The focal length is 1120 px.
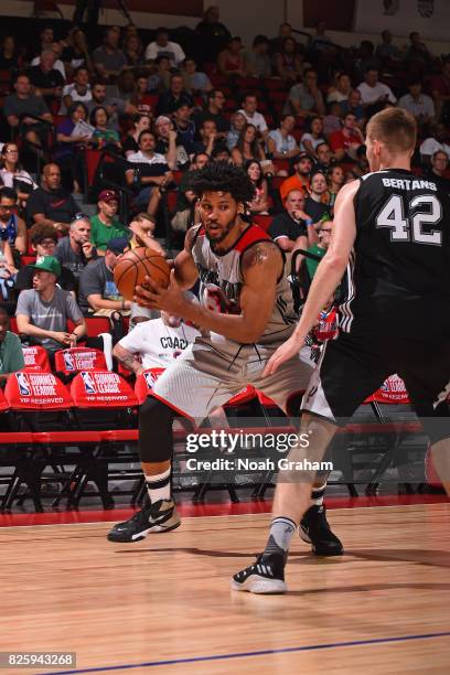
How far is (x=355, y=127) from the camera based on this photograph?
16.2m

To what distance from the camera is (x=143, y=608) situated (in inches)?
157

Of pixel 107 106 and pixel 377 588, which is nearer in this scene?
pixel 377 588

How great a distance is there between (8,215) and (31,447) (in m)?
3.37

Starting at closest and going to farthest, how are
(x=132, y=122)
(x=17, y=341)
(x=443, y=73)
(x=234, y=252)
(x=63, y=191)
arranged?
(x=234, y=252) → (x=17, y=341) → (x=63, y=191) → (x=132, y=122) → (x=443, y=73)

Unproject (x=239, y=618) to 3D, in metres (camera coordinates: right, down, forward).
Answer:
(0.05, 0.95, 3.80)

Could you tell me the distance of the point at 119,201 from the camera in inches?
488

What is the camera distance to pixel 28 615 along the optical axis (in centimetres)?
382

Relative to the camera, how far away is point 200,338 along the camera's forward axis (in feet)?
17.8

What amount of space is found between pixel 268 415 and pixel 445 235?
4.62 meters

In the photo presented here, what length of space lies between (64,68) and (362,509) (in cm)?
924

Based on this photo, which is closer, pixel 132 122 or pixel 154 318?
pixel 154 318

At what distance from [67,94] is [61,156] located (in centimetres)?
149

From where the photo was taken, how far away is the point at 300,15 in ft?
66.3

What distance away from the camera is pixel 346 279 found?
4598mm

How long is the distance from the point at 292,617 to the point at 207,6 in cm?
1677

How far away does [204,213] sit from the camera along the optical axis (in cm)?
509

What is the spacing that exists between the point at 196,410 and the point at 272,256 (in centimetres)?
86

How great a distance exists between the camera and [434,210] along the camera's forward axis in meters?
4.42

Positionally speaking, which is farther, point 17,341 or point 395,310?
point 17,341

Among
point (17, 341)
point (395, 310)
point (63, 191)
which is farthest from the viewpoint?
point (63, 191)

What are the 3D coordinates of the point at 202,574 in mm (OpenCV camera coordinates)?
(-96, 1008, 4785)

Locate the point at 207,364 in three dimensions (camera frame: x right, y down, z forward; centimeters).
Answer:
(-8, 13, 535)
